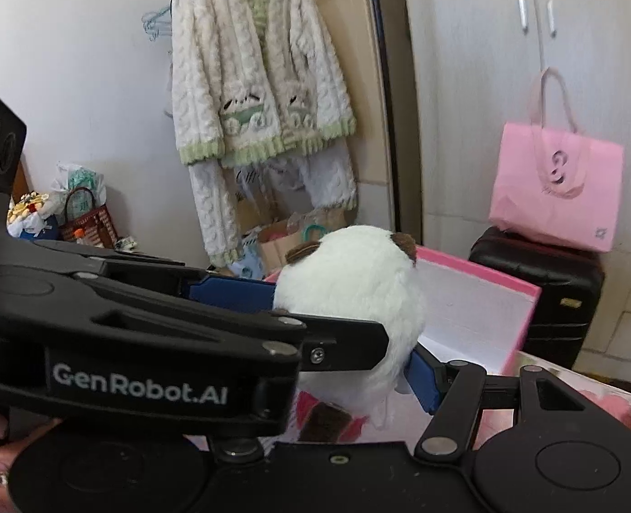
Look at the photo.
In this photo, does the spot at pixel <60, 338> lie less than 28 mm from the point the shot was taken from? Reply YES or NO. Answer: NO
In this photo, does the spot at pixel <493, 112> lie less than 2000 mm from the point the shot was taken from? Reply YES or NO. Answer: YES
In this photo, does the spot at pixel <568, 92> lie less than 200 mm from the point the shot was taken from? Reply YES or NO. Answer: NO
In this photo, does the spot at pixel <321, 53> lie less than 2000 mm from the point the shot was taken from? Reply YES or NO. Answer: YES
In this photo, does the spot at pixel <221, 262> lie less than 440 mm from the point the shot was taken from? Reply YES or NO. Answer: NO
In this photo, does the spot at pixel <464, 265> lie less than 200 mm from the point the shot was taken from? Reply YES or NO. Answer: NO
